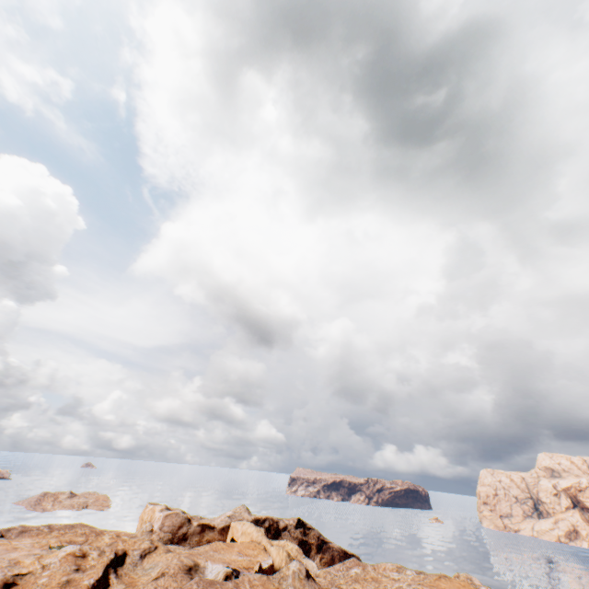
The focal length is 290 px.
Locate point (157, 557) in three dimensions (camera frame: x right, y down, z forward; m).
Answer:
(-17.52, 33.68, 37.75)

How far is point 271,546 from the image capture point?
178 feet

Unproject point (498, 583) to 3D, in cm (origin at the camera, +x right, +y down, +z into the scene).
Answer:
(5114, 7237, 7388)

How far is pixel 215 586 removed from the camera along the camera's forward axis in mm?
27750

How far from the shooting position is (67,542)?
1917 inches

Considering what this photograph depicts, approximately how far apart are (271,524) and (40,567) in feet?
163

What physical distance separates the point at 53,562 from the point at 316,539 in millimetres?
59626

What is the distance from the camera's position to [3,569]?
96.3ft

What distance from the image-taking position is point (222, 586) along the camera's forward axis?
92.4 feet

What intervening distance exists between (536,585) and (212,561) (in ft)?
303

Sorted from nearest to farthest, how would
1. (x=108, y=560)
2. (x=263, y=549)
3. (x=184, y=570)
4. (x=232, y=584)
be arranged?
(x=232, y=584) → (x=184, y=570) → (x=108, y=560) → (x=263, y=549)

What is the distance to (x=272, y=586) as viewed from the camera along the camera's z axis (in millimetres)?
30891

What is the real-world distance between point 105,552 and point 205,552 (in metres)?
16.7

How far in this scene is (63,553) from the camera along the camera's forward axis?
109 feet

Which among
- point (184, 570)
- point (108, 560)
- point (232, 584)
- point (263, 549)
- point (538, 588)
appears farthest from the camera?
point (538, 588)

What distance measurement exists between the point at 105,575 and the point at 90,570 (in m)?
1.80

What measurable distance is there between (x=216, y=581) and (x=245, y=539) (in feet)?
113

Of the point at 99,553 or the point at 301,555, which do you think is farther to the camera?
the point at 301,555

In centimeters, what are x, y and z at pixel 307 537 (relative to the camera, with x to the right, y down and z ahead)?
(324, 5910, 7150)

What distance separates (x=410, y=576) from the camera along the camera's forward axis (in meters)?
38.0

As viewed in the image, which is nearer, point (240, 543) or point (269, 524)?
point (240, 543)

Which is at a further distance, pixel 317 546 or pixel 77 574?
pixel 317 546

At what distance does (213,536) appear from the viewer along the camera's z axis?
60.2 metres
